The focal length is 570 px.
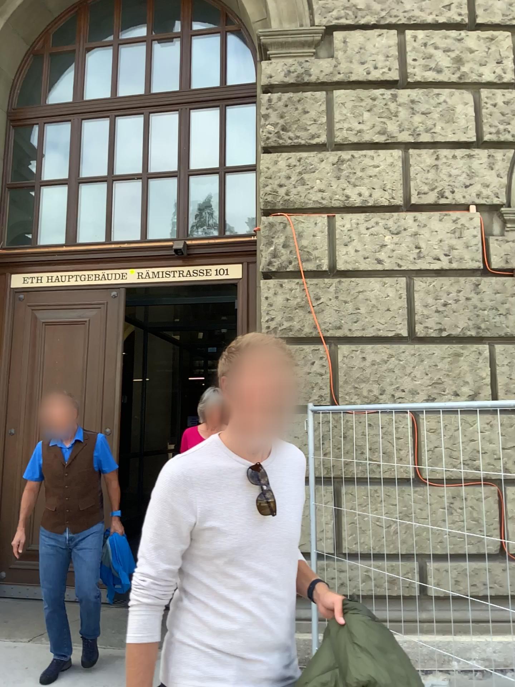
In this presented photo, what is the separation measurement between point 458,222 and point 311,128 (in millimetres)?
1354

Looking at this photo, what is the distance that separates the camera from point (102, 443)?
382 cm

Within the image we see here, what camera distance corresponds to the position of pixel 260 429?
159cm

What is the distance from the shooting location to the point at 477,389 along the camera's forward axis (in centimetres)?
412

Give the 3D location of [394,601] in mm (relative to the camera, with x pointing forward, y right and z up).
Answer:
(3922, 932, -1781)

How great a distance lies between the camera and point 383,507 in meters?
3.99

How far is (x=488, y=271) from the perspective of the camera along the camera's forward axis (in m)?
4.27

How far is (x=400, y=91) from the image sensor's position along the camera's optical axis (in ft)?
14.7

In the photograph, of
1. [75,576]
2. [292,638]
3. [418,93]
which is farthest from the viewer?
[418,93]

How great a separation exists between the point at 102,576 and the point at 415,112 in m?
4.09

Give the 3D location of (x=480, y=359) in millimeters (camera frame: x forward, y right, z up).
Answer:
(4141, 1606, -131)

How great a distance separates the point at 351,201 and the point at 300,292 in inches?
32.2

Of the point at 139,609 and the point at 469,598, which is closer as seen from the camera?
the point at 139,609

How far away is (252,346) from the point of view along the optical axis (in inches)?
62.2

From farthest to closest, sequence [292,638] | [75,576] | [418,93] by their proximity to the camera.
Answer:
[418,93] → [75,576] → [292,638]

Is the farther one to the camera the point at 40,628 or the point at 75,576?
the point at 40,628

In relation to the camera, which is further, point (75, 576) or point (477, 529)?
point (477, 529)

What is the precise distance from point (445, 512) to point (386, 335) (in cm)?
131

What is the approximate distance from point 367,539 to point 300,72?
360 cm

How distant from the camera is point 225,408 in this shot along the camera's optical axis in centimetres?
160

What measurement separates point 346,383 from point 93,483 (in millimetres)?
1859

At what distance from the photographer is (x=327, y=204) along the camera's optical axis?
438 cm

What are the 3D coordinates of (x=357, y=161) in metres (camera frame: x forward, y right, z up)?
(4.43, 0.76, 1.40)
